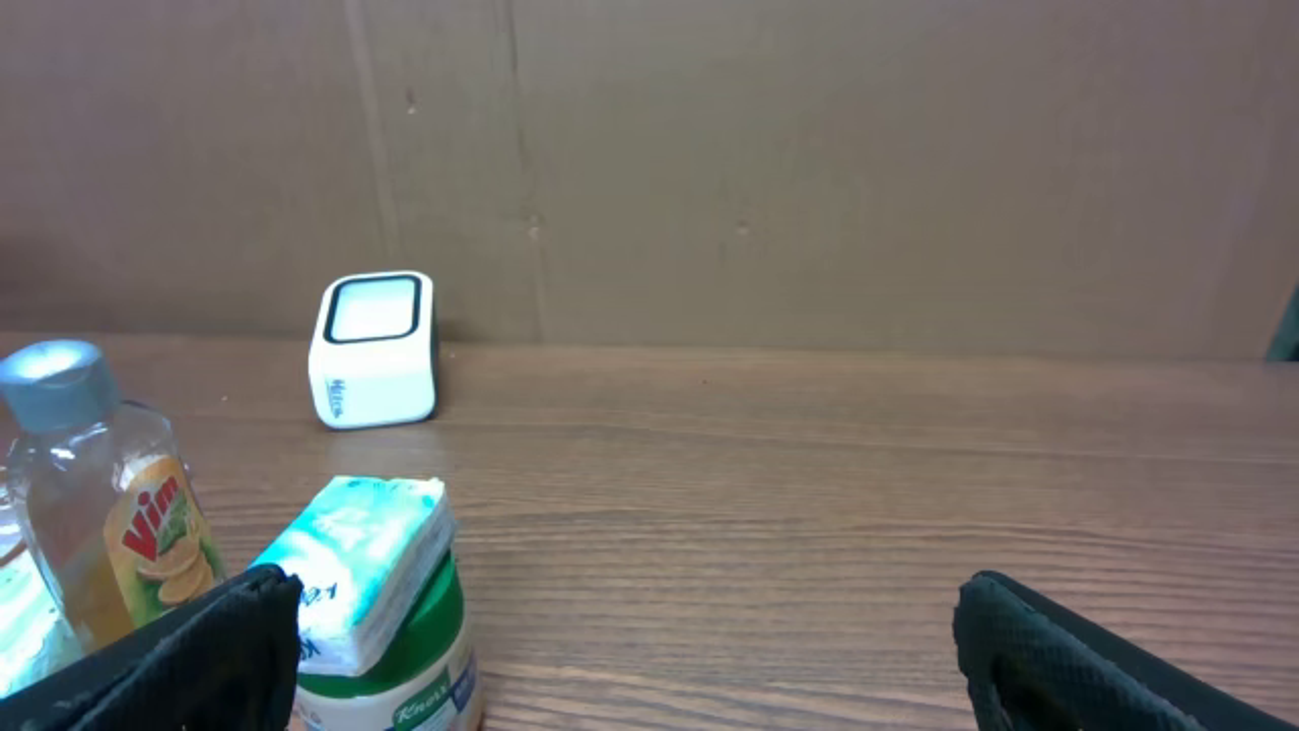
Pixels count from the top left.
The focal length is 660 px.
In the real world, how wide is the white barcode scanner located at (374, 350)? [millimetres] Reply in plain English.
That'd be about 93 millimetres.
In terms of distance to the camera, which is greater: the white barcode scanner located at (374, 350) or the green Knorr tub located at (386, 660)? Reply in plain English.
The white barcode scanner is the farther one.
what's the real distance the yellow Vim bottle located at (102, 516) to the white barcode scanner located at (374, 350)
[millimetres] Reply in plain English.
Around 256 millimetres.
